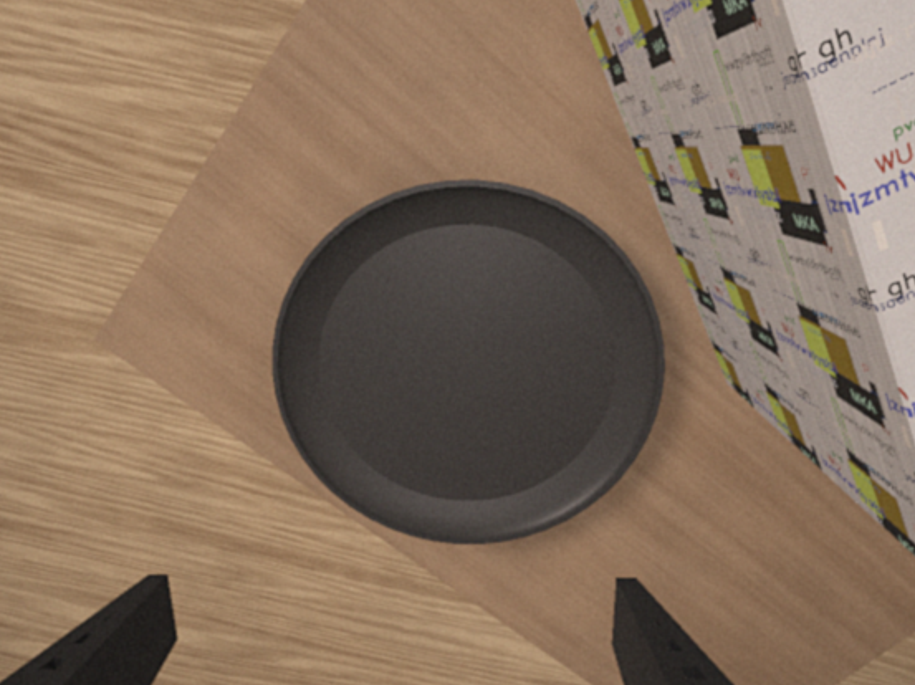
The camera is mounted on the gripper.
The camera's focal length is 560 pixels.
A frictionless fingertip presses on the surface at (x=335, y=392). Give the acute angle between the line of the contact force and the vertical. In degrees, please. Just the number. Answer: 0
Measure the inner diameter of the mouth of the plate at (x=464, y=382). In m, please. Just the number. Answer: 0.178
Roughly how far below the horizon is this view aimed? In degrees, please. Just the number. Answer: 71
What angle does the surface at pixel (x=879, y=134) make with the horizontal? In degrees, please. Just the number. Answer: 0
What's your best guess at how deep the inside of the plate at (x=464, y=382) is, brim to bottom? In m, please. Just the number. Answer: 0.010
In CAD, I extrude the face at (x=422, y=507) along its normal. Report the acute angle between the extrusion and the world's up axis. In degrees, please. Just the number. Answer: 23
